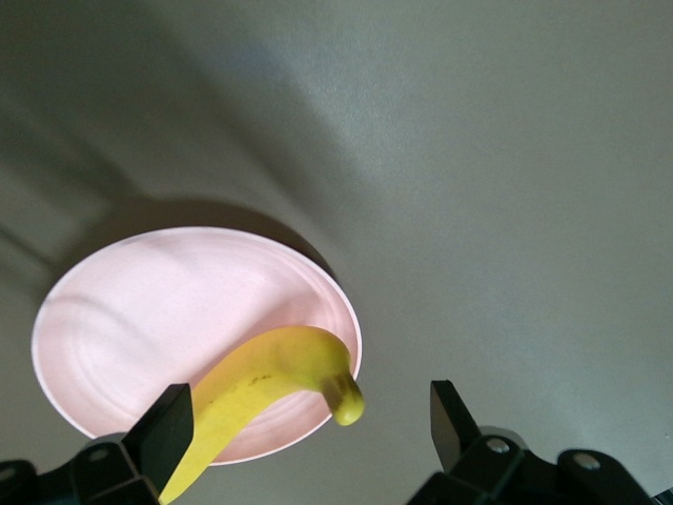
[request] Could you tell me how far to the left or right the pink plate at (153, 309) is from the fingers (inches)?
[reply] From here, 4.1 inches left.
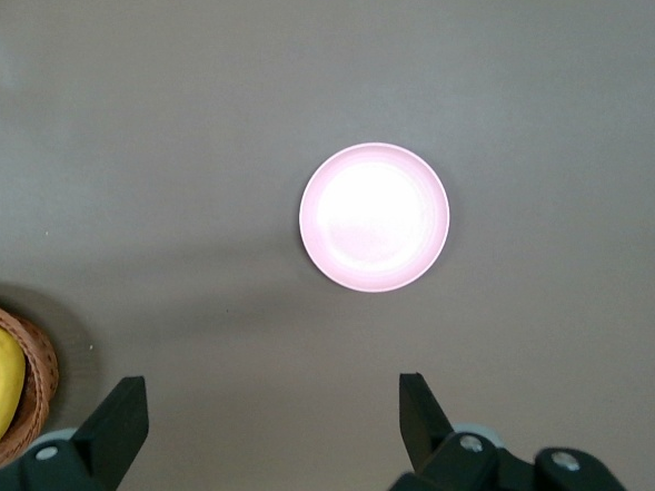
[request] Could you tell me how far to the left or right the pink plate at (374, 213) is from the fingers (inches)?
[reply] From here, 4.5 inches right.
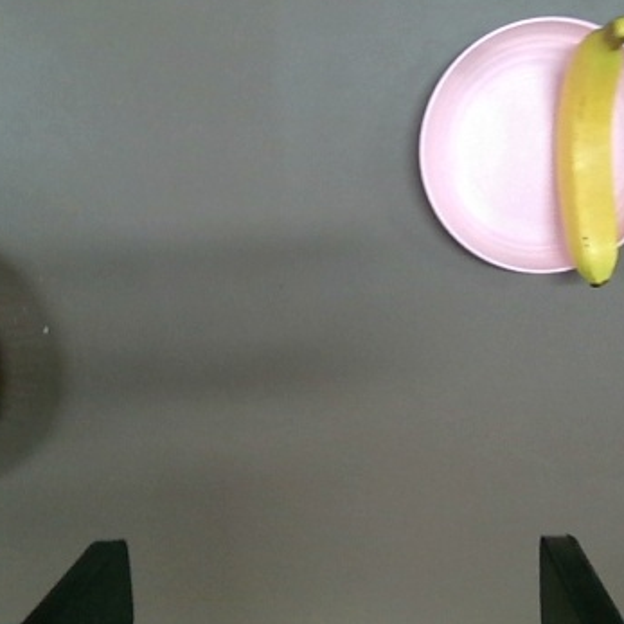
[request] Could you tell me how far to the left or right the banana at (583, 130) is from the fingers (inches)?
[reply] From here, 6.5 inches right.
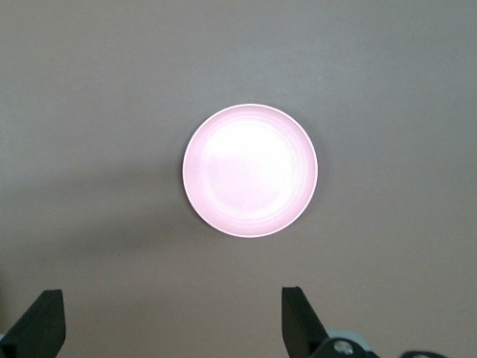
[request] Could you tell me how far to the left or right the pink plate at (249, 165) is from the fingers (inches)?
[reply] From here, 3.7 inches right.
